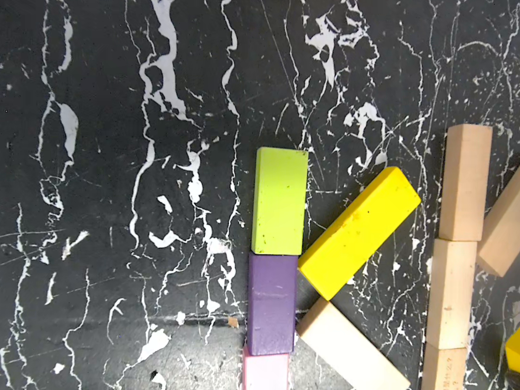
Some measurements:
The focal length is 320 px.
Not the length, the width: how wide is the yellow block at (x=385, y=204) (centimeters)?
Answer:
3
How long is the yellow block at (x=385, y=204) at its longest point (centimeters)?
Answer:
9
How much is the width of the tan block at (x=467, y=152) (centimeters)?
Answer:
3
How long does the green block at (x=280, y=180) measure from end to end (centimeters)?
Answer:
6
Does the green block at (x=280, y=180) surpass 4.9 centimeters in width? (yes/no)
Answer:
no
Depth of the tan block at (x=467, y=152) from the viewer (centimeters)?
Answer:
22
